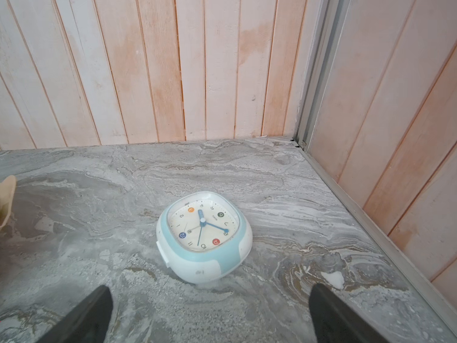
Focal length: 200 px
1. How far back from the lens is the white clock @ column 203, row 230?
Maybe 22.2 centimetres.
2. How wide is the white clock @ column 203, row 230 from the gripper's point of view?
9.7 centimetres
